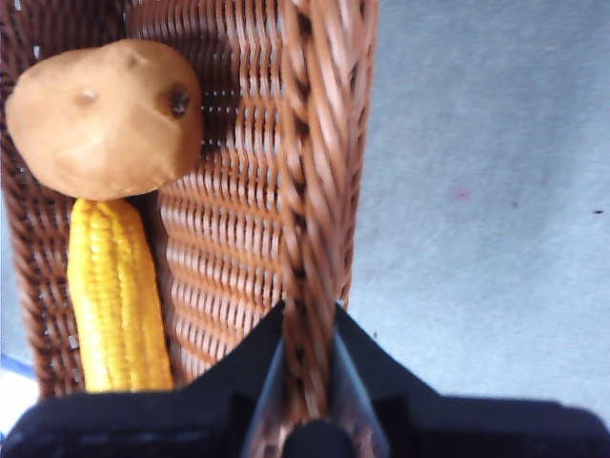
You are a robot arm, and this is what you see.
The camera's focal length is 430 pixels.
range to the yellow corn cob at (114,296): 0.21 m
range to the orange-brown potato at (105,114): 0.16 m
direct distance the spot at (152,323)–the spot at (225,257): 0.06 m
depth of the spot at (293,164): 0.11 m
closer to viewer the spot at (152,323) vs the spot at (323,309): The spot at (323,309)
more remote of the spot at (351,34) and the spot at (225,257): The spot at (225,257)
the spot at (280,132) depth value: 0.17 m
sensor-to-spot at (271,166) distance: 0.17 m
